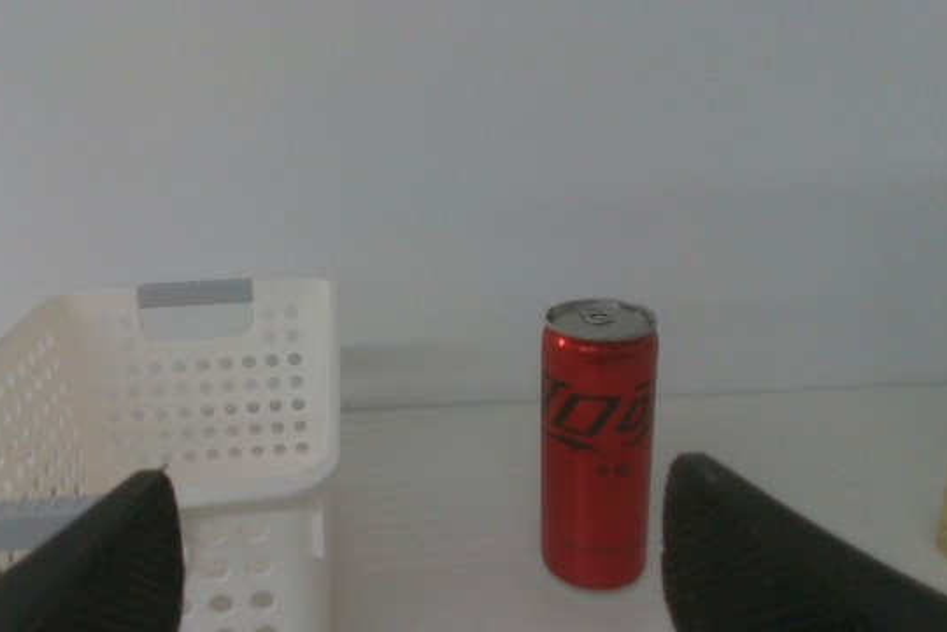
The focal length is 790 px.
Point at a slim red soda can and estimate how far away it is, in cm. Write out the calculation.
Location: (600, 445)
Endpoints: (590, 588), (601, 301)
Apparent span = √((601 − 590)² + (588 − 301)²) = 287 px
Real span ≈ 15.8 cm
Depth = focal length × real span ÷ apparent span = 790 × 15.8 ÷ 287 = 43.5 cm
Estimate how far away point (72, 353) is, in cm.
50.8
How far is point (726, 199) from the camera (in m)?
0.613
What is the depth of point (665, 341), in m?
0.657
